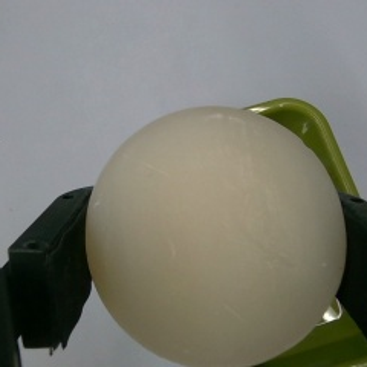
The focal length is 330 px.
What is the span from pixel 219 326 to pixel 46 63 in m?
0.211

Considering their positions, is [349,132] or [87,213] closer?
[87,213]

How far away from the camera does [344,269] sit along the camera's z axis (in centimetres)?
8.3

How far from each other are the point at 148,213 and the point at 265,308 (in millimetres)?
32

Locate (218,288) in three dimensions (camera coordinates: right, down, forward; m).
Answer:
(0.007, 0.022, 0.071)

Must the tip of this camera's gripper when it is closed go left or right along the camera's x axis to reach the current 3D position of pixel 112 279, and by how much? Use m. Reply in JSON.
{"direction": "left", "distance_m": 0.022}

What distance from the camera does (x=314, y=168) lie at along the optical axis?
7.9cm

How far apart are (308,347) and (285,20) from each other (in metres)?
0.198

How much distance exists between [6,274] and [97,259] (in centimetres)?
1.9

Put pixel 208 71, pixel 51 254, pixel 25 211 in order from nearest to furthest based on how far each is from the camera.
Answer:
pixel 51 254 < pixel 25 211 < pixel 208 71

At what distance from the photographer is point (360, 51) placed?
0.709ft

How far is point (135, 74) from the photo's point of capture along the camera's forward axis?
0.709 ft

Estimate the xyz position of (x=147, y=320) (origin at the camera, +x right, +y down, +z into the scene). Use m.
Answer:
(-0.008, 0.031, 0.074)

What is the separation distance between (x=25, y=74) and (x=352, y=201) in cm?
21.4

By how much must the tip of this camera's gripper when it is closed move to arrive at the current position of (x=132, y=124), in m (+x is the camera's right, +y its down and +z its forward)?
(-0.038, -0.043, 0.094)

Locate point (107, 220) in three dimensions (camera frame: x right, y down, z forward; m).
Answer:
(-0.017, 0.009, 0.076)

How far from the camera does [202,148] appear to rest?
0.074 metres

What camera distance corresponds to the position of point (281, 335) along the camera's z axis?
72 millimetres

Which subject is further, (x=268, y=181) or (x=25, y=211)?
(x=25, y=211)

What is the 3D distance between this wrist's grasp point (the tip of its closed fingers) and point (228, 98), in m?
0.116

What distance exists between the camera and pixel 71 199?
0.086 meters

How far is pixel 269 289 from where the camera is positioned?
0.234ft

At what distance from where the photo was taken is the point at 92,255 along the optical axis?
3.08 inches

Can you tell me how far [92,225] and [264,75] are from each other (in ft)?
0.566

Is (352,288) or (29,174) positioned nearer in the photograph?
(352,288)

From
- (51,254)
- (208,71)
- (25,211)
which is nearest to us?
(51,254)

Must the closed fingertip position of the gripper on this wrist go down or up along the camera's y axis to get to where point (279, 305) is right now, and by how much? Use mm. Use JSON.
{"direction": "down", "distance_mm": 20}
